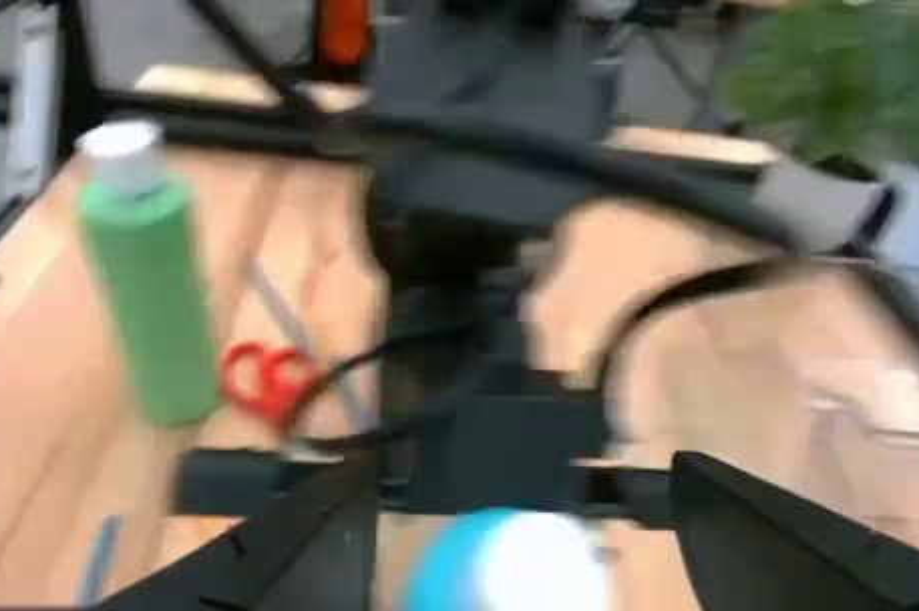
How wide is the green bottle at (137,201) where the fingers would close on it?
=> Roughly 0.044 m.
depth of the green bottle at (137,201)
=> That's 0.286 m.
